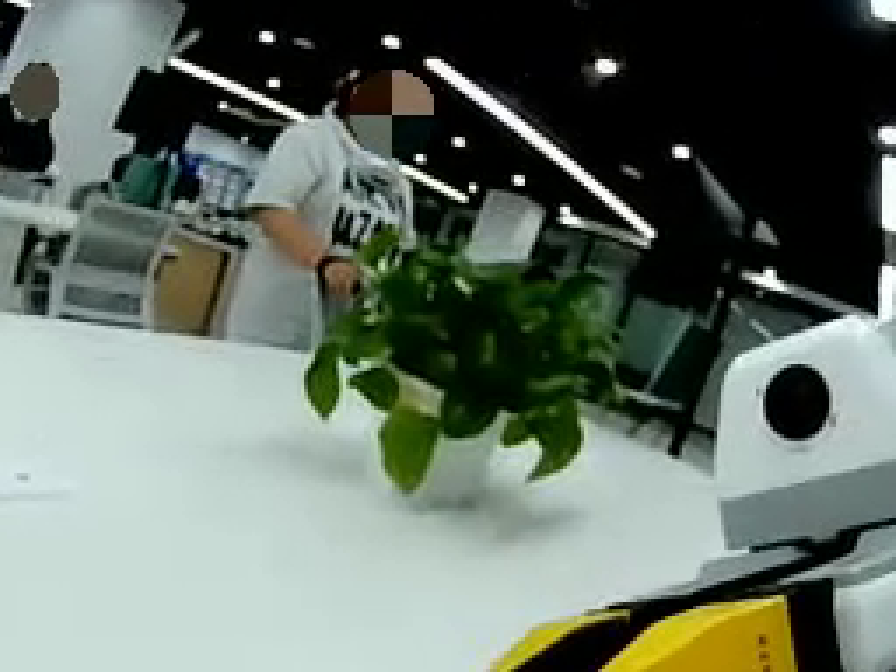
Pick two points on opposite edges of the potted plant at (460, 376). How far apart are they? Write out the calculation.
True span ~ 28.8 cm
Edge pixels: (319, 346), (583, 402)
Apparent span = sqrt((583 - 319)**2 + (402 - 346)**2) = 270 px
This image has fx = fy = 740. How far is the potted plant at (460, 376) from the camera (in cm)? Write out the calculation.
Distance = focal length * true span / apparent span = 740 * 28.8 / 270 = 78.9 cm
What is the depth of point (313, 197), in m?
1.672
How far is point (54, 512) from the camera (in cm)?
46.7
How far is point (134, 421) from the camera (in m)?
0.719
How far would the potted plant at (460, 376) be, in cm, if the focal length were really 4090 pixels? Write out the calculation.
Distance = focal length * true span / apparent span = 4090 * 28.8 / 270 = 436.3 cm
